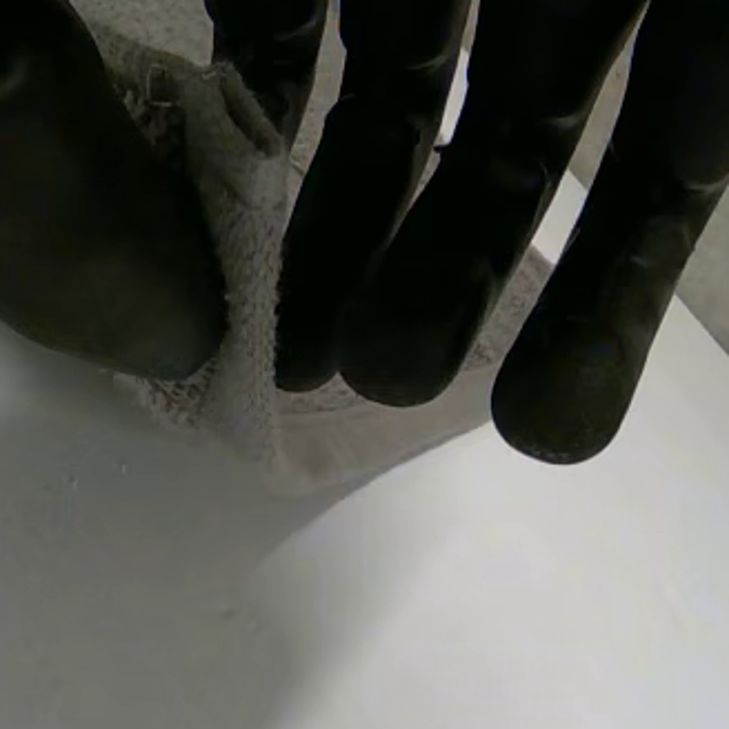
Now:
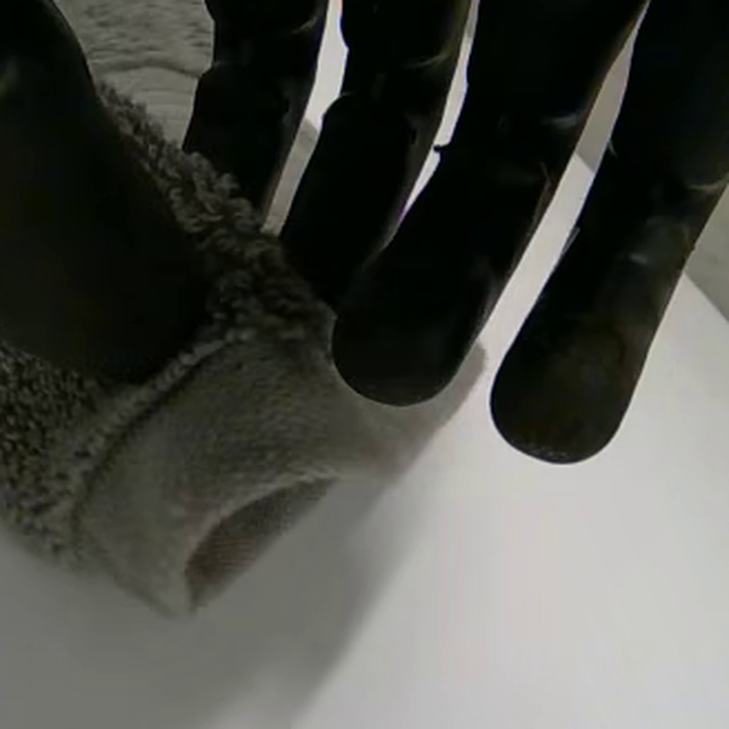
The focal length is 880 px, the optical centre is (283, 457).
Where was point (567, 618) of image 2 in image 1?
out of view
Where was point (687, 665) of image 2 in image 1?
out of view
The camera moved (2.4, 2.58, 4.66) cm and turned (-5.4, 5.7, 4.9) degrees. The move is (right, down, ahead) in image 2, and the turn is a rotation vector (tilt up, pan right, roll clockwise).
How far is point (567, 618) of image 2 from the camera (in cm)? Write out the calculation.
Same point in image 1: out of view, so can't triangulate
Depth ≈ 22.2 cm
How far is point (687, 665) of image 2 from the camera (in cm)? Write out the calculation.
Same point in image 1: out of view, so can't triangulate
Depth ≈ 25.1 cm
